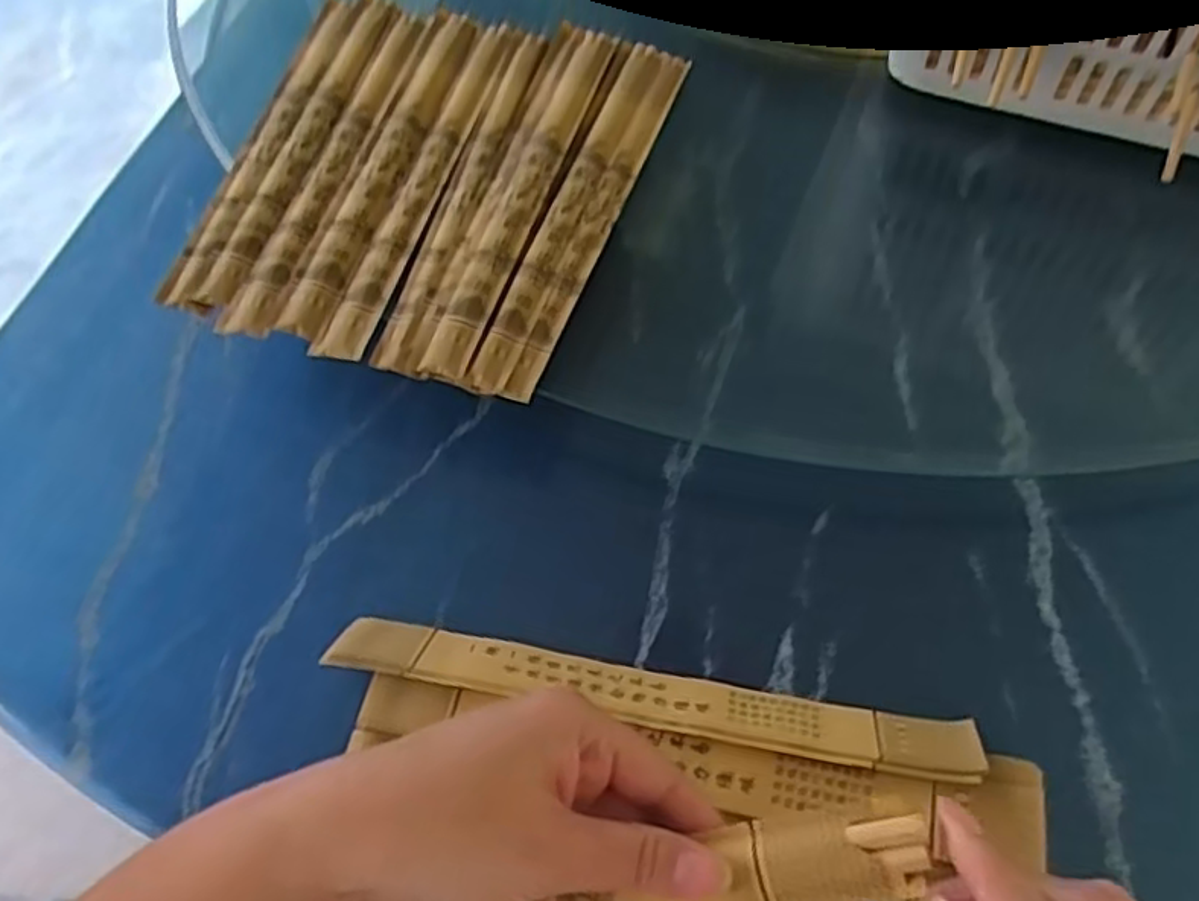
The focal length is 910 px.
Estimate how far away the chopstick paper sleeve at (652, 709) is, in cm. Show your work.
Opposite edges: (332, 642), (983, 756)
True span ≈ 27.0 cm
Span in the image = √((983 − 332)² + (756 − 642)²) = 661 px
Distance = focal length × true span ÷ span in the image = 910 × 27.0 ÷ 661 = 37.2 cm
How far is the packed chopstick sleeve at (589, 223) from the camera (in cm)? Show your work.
Opposite edges: (665, 52), (492, 396)
True span ≈ 20.2 cm
Span in the image = √((665 − 492)² + (396 − 52)²) = 385 px
Distance = focal length × true span ÷ span in the image = 910 × 20.2 ÷ 385 = 47.7 cm
